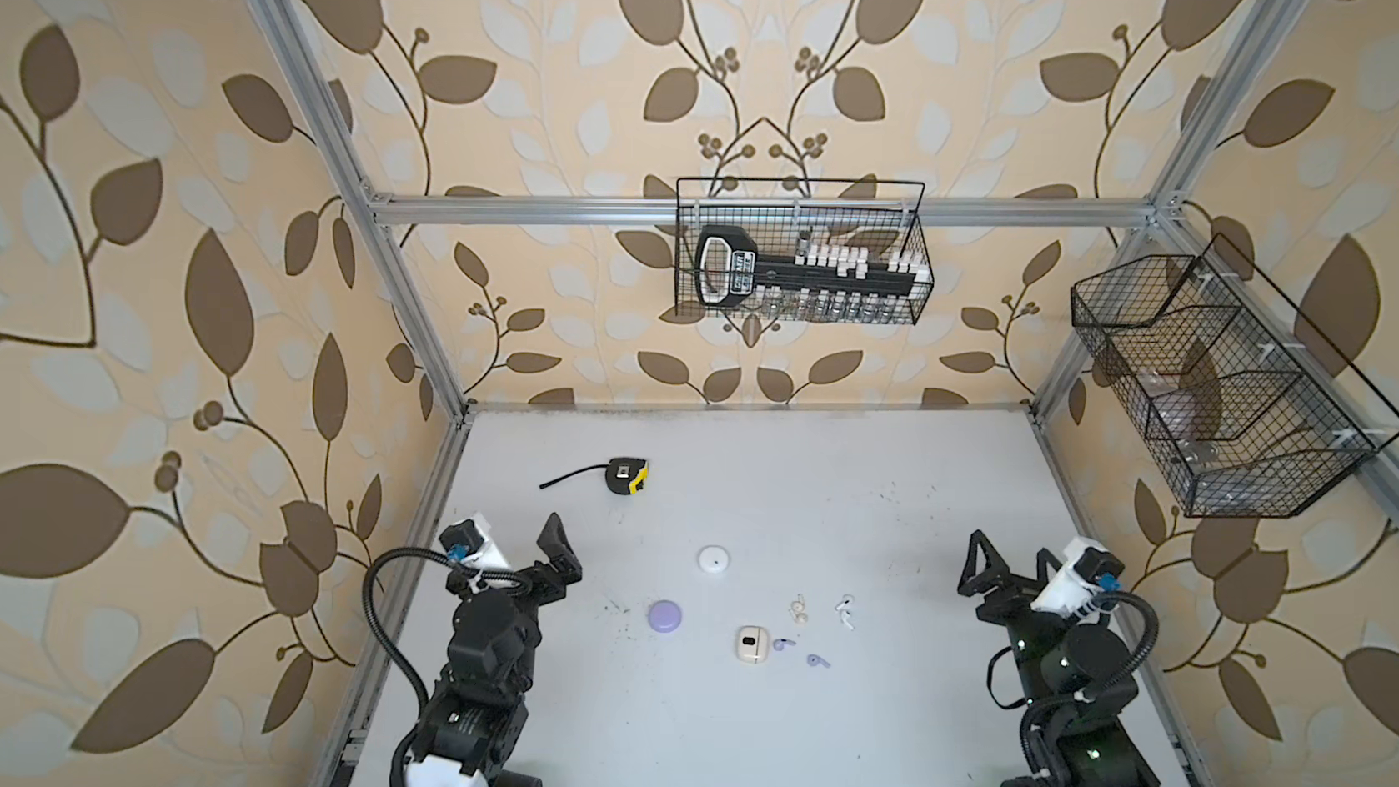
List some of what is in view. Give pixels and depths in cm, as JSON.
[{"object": "black yellow tape measure", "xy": [622, 475], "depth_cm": 107.7}, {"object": "purple round earbud case", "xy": [664, 616], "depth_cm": 94.0}]
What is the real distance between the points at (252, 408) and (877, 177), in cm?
88.6
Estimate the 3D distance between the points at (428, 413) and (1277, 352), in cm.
129.0
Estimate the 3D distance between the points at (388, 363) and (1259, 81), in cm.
130.3
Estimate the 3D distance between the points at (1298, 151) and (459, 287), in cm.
117.2
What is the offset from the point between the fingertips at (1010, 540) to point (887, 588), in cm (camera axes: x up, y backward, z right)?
-10.2, -22.9, -8.4
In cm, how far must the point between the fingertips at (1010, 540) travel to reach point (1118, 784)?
27.6
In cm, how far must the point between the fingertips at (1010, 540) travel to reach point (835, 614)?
29.5
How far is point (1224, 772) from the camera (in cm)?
83.2
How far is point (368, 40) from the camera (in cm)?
78.6
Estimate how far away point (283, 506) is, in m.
0.78
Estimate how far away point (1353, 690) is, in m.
0.66
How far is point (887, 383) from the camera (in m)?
1.22
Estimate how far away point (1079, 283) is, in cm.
85.6
